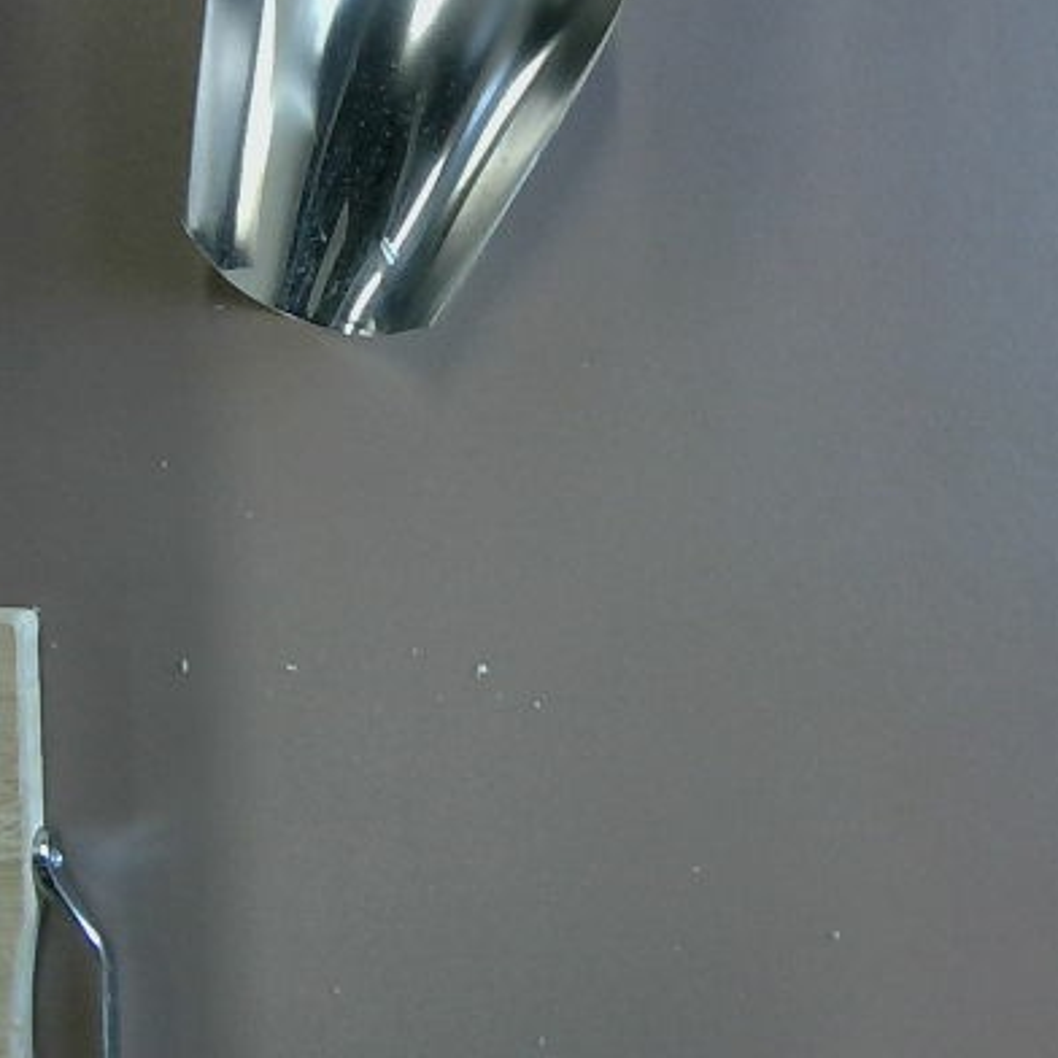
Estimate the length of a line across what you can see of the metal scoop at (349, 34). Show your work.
Physical size ≈ 9.2 cm
Edges: (205, 18), (589, 63)
Size in pixels = √((589 − 205)² + (63 − 18)²) = 387 px
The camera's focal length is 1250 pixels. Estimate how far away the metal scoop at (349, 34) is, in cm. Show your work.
Depth = focal length × physical size / size in pixels = 1250 × 9.2 / 387 = 29.7 cm
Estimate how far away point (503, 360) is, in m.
0.336
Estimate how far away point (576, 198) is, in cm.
33.3
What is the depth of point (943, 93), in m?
0.330
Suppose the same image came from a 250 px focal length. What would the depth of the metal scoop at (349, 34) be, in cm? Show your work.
Depth = focal length × physical size / size in pixels = 250 × 9.2 / 387 = 5.9 cm
